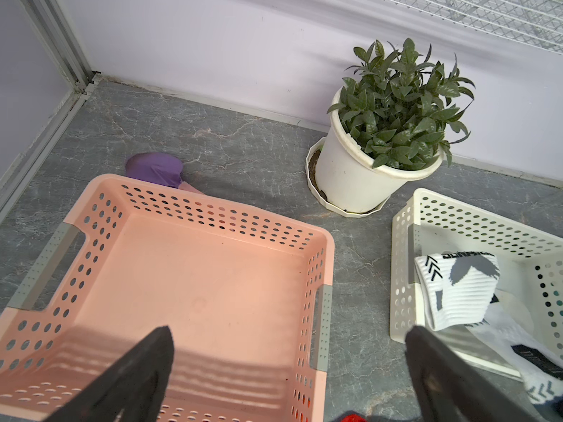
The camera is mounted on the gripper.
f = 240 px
jaw alignment to the potted plant located at (387, 144) (centimetres; positive means right and up)	[+12.8, +1.6]
lateral correction for the white basket located at (453, 226)	right
the sock located at (458, 278) lateral offset from the jaws (centimetres; use signs: + is right)	+23.5
lateral move to align with the plant pot located at (356, 187) (centimetres; count right as positive)	+10.7
the pink basket located at (208, 266) lateral side relative to the gripper	left
TCP to the sock located at (458, 278) along tool axis (centimetres)	18.5
camera-to-pink basket located at (208, 266) distance (centimetres)	33.9
fingertip plane to the potted plant located at (387, 144) (centimetres)	23.6
